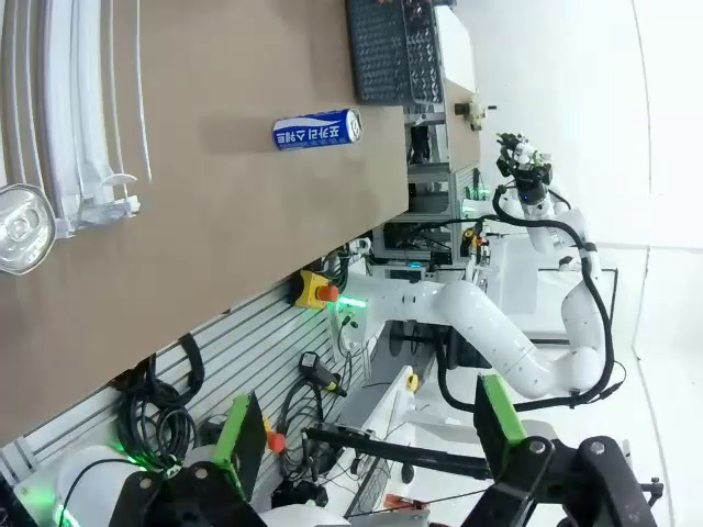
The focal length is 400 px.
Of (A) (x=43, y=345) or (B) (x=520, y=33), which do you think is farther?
(B) (x=520, y=33)

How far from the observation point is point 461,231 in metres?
2.795

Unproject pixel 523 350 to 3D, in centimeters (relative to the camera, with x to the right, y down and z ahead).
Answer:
(38.9, 15.9, 88.0)

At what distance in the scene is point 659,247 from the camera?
3.703 m

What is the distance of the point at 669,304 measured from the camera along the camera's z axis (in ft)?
12.884

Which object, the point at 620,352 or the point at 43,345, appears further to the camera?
the point at 620,352

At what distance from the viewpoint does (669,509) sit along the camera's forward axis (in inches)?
92.31

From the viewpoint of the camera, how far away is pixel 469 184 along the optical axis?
2905 millimetres

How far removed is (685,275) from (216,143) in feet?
17.288

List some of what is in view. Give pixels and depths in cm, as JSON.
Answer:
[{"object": "upright can", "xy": [317, 130], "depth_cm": 54.8}]

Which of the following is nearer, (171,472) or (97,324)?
(97,324)

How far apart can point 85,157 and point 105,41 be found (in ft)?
0.436

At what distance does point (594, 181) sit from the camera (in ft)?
12.928

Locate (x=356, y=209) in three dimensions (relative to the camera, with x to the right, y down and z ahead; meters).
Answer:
(-0.007, -0.166, 0.870)

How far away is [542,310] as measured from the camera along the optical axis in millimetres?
4877

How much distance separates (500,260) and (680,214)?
9.445 feet

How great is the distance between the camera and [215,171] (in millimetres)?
485

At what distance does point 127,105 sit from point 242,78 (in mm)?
203
